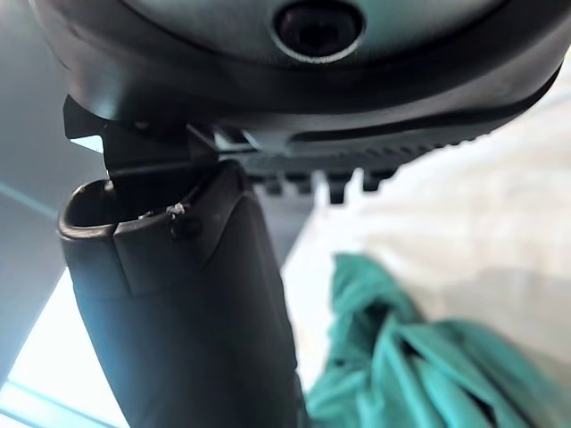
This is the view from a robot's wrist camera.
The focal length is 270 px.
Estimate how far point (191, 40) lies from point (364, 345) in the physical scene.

Approximately 238 mm.

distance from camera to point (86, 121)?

Approximately 63 mm.

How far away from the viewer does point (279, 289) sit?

Approximately 75 mm.

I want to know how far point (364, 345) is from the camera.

Approximately 224 mm.

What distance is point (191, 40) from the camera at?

Approximately 44 mm.

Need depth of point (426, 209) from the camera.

Approximately 265 mm.

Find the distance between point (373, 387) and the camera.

Approximately 191 mm.

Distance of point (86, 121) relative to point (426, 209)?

Approximately 272 mm.

